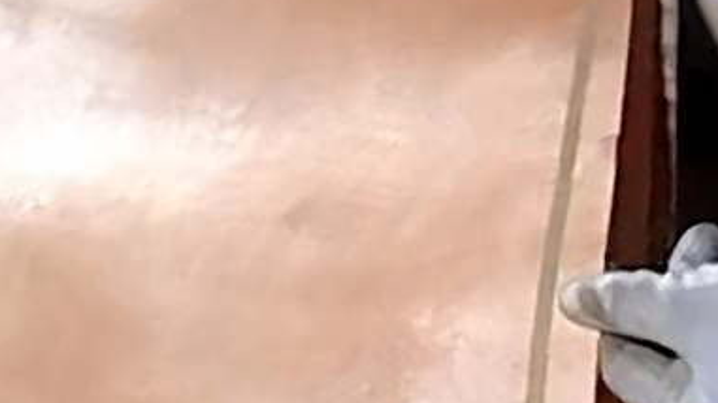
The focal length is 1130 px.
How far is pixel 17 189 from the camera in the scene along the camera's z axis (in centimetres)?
56.4

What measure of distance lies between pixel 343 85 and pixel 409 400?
173mm

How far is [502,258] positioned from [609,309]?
6.6cm

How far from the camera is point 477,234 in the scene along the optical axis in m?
0.51

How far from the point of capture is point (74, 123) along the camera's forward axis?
574mm

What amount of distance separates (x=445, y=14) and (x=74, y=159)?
7.86 inches

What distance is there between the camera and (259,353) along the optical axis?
501 mm

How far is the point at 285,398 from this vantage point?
485 millimetres

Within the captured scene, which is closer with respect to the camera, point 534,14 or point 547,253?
point 547,253

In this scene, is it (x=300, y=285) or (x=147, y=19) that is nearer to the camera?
(x=300, y=285)

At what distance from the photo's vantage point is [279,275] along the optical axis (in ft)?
1.71

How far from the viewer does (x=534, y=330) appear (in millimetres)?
466

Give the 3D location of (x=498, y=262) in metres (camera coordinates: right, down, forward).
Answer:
(0.061, 0.027, 0.497)

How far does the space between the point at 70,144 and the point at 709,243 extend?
31.3 cm

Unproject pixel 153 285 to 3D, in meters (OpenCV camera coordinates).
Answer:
(-0.096, 0.039, 0.533)

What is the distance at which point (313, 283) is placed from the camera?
0.51m

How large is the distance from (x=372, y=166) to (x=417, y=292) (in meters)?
0.07

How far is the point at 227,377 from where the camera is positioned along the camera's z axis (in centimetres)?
49.8

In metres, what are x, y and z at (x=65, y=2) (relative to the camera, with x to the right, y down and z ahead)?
(-0.153, -0.103, 0.594)

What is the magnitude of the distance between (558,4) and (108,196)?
24.2cm
